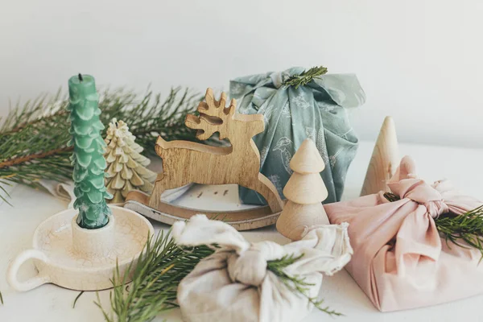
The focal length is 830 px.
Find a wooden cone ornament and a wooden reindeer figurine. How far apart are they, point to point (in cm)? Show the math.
Wooden cone ornament: at (303, 193), depth: about 77.2 cm
Wooden reindeer figurine: at (214, 161), depth: about 82.9 cm
Difference in the image plane: about 9.0 cm
Depth difference = 82.9 - 77.2 = 5.7 cm
Distance = sqrt(difference in the image plane^2 + depth difference^2) = sqrt(9.0^2 + 5.7^2) = 10.7 cm
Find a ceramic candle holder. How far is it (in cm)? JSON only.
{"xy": [83, 250], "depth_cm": 77.2}
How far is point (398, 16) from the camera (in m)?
1.008
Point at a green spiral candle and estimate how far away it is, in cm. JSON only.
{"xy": [88, 153], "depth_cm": 73.7}
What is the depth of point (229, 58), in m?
1.068
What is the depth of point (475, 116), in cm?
106.5
